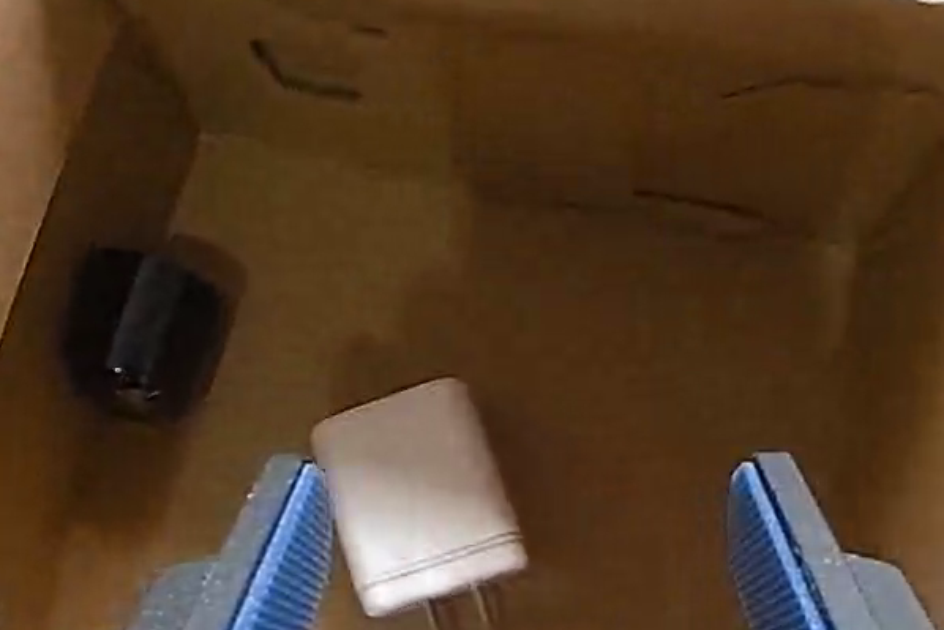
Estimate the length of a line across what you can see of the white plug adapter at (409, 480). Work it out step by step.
Actual size ≈ 5.0 cm
Edges: (383, 399), (448, 597)
Apparent size = √((448 - 383)² + (597 - 399)²) = 208 px
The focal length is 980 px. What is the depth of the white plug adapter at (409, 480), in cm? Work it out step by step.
Distance = focal length · actual size / apparent size = 980 · 5.0 / 208 = 23.6 cm
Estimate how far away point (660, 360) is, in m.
0.256
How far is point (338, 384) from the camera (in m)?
0.261
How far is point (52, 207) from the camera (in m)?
0.221
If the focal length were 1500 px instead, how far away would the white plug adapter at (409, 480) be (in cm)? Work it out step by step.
Distance = focal length · actual size / apparent size = 1500 · 5.0 / 208 = 36.1 cm
